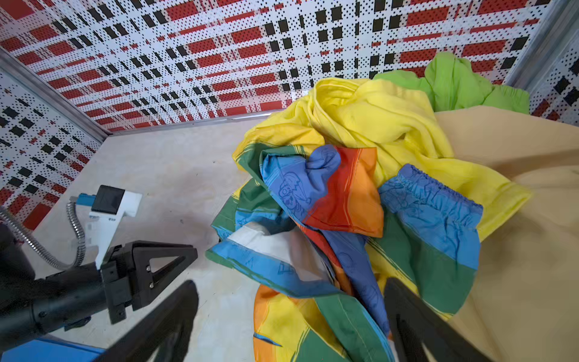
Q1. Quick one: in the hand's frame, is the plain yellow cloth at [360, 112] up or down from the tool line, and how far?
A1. In the end effector's frame, the vertical correction needed to align with the plain yellow cloth at [360, 112] is 1.8 in up.

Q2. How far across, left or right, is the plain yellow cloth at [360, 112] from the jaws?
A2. For the plain yellow cloth at [360, 112]: 3.2 in right.

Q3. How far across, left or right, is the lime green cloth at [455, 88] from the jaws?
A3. For the lime green cloth at [455, 88]: 9.4 in right.

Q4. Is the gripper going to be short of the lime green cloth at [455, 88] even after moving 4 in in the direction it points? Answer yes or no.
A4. Yes.

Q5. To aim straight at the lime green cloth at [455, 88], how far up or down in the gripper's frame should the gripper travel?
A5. Jog 2.5 in up.

